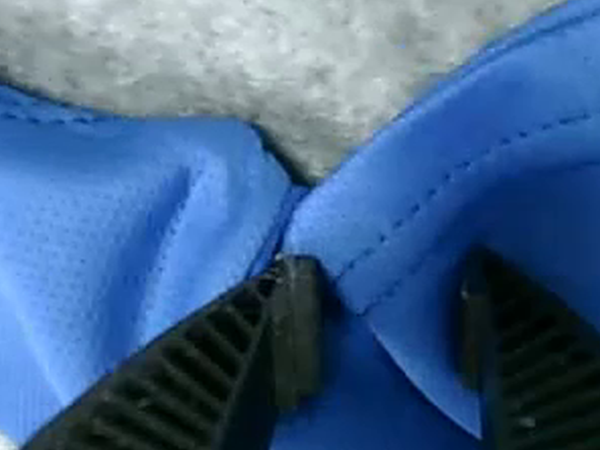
[INFO] which nearer the surface at (185, 116) or the surface at (136, 428): the surface at (136, 428)
[INFO] the surface at (418, 175) camera depth: 14 cm
[INFO] the surface at (564, 31) distance from lens: 13 cm
